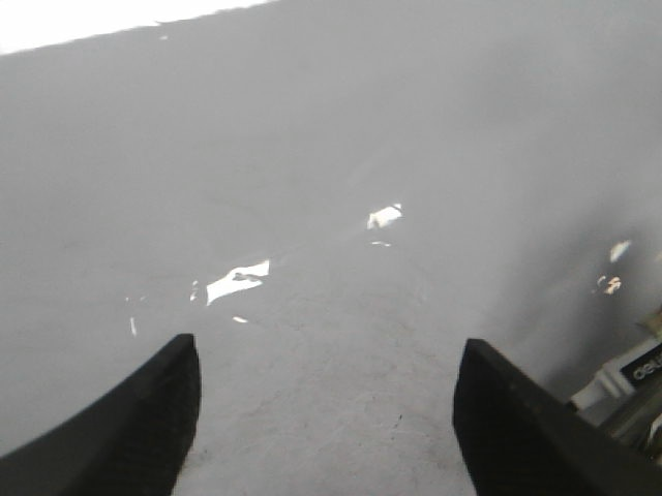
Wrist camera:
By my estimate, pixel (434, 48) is 11.0 in from the camera.
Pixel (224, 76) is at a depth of 8.7 in.
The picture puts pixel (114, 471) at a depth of 2.7 in.
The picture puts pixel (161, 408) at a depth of 3.4 in.
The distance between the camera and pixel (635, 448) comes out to 11.5 in.
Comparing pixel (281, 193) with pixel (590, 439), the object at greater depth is pixel (281, 193).
